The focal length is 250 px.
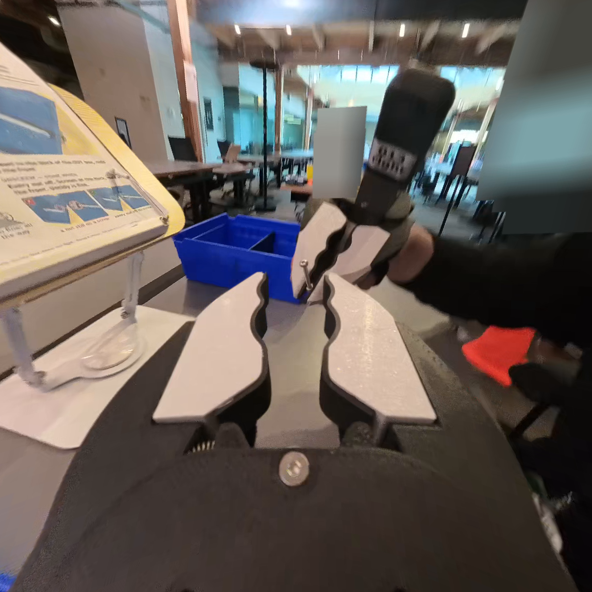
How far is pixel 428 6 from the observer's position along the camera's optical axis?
115.05 inches

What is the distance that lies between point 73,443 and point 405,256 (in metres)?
0.41

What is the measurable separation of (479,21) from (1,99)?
4.75 metres

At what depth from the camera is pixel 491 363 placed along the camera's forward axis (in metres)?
1.41

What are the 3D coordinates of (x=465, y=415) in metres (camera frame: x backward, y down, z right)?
(-0.062, 0.030, 0.043)

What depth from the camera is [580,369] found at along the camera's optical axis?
0.28 metres

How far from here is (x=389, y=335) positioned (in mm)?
86

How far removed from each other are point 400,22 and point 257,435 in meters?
4.72

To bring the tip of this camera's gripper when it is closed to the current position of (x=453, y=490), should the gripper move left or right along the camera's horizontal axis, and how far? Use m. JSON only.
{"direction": "right", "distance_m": 0.029}

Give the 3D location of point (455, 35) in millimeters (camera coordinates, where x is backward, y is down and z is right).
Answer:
(-4603, -4820, 2963)

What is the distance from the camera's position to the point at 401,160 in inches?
8.21

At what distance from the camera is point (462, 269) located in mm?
319

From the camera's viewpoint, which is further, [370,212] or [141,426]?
[370,212]

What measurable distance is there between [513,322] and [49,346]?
66.7cm

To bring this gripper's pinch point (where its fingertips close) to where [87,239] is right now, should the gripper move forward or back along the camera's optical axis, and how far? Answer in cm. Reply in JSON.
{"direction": "forward", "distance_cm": 11.9}

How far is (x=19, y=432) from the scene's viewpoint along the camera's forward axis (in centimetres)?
25.8

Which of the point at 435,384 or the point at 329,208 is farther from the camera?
the point at 329,208

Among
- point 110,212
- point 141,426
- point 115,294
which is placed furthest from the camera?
point 115,294

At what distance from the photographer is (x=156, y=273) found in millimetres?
573

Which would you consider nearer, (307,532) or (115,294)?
(307,532)

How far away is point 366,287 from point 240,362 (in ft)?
0.60

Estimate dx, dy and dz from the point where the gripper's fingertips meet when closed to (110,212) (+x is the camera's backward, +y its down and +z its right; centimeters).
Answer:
(-15.4, -8.9, -22.1)

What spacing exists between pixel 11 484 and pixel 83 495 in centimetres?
30.7

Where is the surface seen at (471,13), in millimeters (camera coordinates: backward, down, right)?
(-2878, -3274, 2038)

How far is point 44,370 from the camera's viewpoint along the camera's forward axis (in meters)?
0.32

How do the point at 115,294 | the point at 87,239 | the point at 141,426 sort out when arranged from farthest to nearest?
the point at 115,294, the point at 87,239, the point at 141,426

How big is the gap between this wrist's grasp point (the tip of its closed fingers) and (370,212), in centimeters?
11.4
